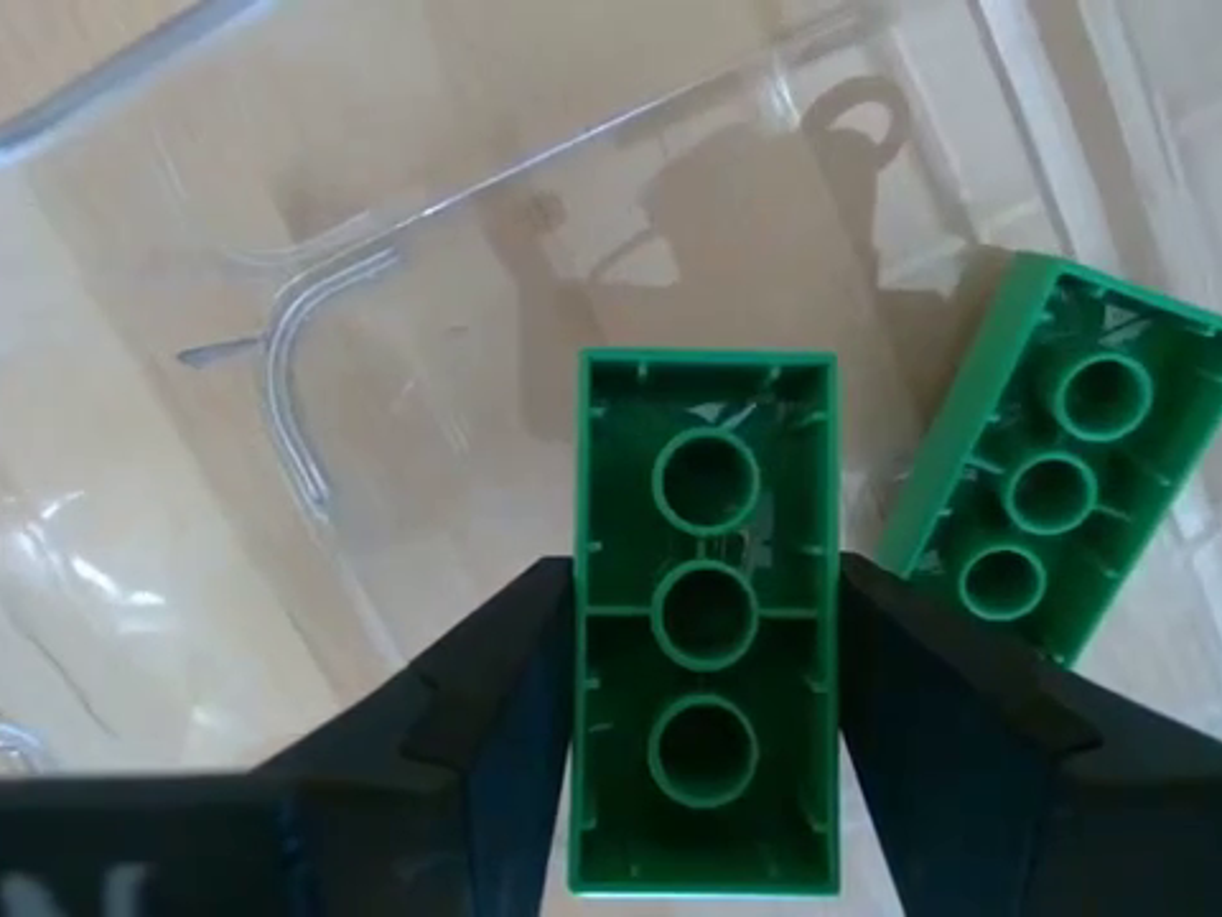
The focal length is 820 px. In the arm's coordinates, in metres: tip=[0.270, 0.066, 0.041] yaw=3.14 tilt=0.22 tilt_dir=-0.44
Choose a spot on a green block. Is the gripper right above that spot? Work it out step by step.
Green block: pixel (706, 510)
Going straight down, the gripper lands at: (710, 590)
Gap right in the picture ≈ 0.000 m
Gap up in the picture ≈ 0.014 m
Picture right, in the arm's axes = (cos(yaw), sin(yaw)) = (cos(3.14), sin(3.14)) = (-1.000, 0.002)
Picture up, in the arm's axes = (-sin(yaw), cos(yaw)) = (-0.002, -1.000)
Move = gap right × picture right + gap up × picture up = 0.000 × (-1.000, 0.002) + 0.014 × (-0.002, -1.000) = (0.000, -0.014) m
Target = tip + move = (0.270, 0.066) + (0.000, -0.014) = (0.270, 0.052) m
Length of the move = √(0.000² + (-0.014)²) = 0.014 m
Lined up (within 0.02 m)? 0.014 < 0.02, so yes
